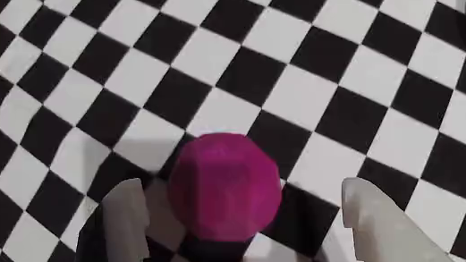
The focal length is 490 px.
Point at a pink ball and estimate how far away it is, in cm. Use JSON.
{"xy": [224, 189], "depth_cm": 13.1}
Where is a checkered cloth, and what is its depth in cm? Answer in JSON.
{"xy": [304, 25], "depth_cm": 19.1}
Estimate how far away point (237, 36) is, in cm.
18.9
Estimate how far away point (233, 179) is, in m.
0.132
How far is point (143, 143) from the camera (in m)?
0.169
